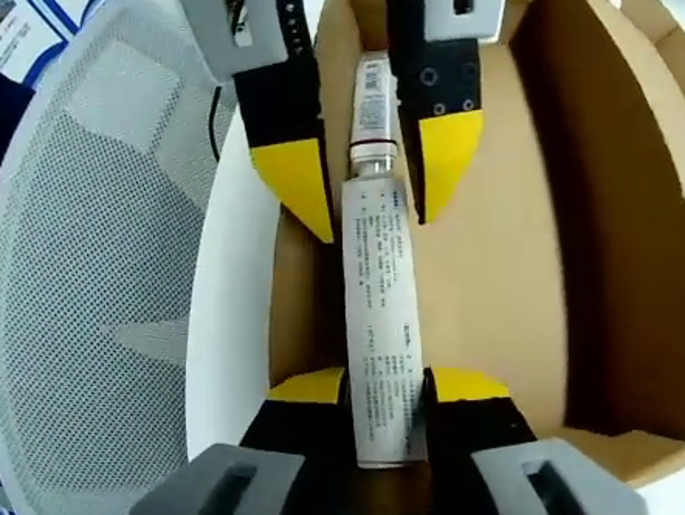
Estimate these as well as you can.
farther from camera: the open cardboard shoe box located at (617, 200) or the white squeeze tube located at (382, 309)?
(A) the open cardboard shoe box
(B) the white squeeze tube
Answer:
A
